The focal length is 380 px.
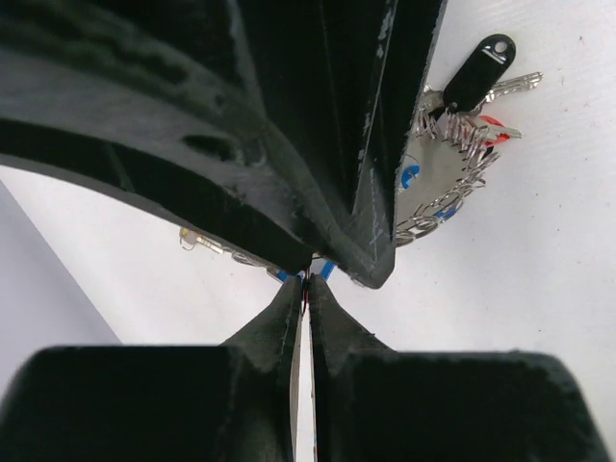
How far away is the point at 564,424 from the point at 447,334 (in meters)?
0.339

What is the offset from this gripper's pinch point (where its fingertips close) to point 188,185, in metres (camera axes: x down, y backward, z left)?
(-0.029, 0.067, 0.026)

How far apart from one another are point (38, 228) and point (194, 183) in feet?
1.842

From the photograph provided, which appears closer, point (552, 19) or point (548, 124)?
point (552, 19)

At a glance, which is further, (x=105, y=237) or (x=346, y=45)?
(x=105, y=237)

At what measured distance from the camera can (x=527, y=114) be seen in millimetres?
230

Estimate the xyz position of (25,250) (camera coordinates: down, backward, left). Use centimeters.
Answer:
(2.2, -52.5, 39.8)

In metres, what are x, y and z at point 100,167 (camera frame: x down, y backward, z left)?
(-0.012, -0.068, 0.038)

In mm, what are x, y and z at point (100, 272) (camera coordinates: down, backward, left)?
(53, -519, 288)

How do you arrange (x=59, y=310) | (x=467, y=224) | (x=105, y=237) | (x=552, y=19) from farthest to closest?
(x=59, y=310) > (x=105, y=237) > (x=467, y=224) > (x=552, y=19)

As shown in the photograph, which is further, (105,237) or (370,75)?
(105,237)

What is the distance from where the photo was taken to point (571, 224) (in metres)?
0.253

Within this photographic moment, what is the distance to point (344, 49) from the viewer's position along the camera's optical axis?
0.214 ft

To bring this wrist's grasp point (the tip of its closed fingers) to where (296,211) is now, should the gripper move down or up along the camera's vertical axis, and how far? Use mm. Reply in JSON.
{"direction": "up", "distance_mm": 22}

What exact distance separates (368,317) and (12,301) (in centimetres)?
47.9

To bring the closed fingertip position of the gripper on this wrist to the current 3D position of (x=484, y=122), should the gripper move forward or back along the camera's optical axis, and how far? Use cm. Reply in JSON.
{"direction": "forward", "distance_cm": 8.8}

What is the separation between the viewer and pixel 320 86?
0.065m

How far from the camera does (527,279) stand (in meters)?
0.286

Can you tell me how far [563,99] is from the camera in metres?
0.219

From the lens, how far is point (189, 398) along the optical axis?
0.103 ft

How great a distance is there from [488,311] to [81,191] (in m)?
0.450

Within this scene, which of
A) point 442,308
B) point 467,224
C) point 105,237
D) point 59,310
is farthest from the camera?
point 59,310

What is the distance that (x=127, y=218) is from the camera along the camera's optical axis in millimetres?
432

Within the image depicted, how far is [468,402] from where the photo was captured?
1.22 inches

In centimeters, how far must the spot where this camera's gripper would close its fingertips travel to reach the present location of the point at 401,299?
21.5

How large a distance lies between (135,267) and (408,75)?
18.55 inches

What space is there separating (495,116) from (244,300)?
30.9cm
